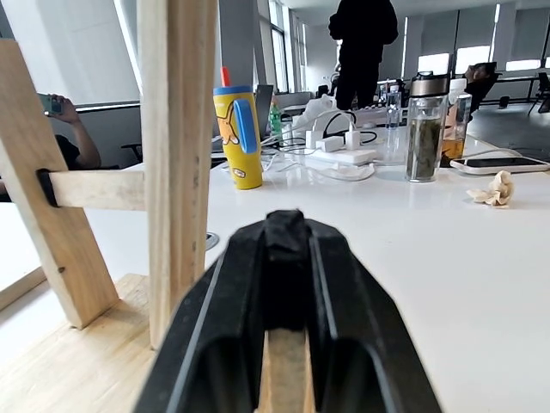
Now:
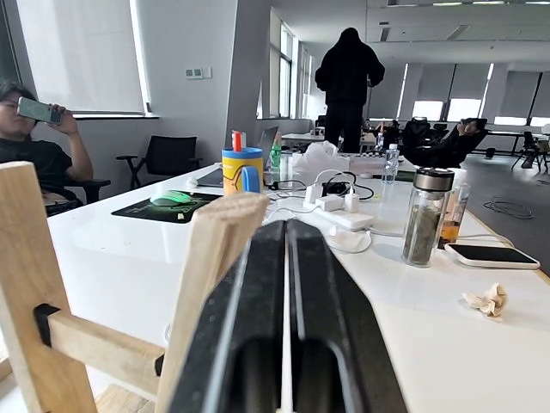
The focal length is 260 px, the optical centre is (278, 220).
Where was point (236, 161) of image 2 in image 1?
[227, 97]
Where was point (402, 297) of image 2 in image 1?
[405, 203]
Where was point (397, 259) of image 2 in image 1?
[401, 179]
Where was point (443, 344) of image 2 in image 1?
[446, 229]
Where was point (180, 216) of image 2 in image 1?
hidden
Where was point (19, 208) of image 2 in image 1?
[12, 77]
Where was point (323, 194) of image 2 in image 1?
[323, 137]
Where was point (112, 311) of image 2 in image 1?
[125, 240]
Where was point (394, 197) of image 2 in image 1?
[399, 138]
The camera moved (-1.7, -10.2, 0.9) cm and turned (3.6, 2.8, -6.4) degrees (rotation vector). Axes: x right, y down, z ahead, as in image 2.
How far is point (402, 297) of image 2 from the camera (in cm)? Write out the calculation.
In image 1: (405, 203)
Lens distortion: small
Without the rotation = (405, 203) rotated by (-3.6, -2.8, 6.4) degrees = (390, 233)
Shift in y = 233 - 297 = -64 px
Pixels from centre = 233 - 220 = 13 px
Depth = (focal length * move down - pixels from centre * move ahead) / shift = (260 * (-10.2) - 13 * 0.9) / (-64) = (-2652 - 11.7) / (-64) = -2663.7 / (-64) = 41.6 cm
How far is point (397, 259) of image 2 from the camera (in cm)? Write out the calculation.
In image 1: (401, 179)
Lens distortion: small
Without the rotation = (401, 179) rotated by (-3.6, -2.8, 6.4) degrees = (388, 209)
Shift in y = 209 - 259 = -50 px
Pixels from centre = 209 - 220 = -11 px
Depth = (focal length * move down - pixels from centre * move ahead) / shift = (260 * (-10.2) - (-11) * 0.9) / (-50) = (-2652 - (-9.9)) / (-50) = -2642.1 / (-50) = 52.8 cm
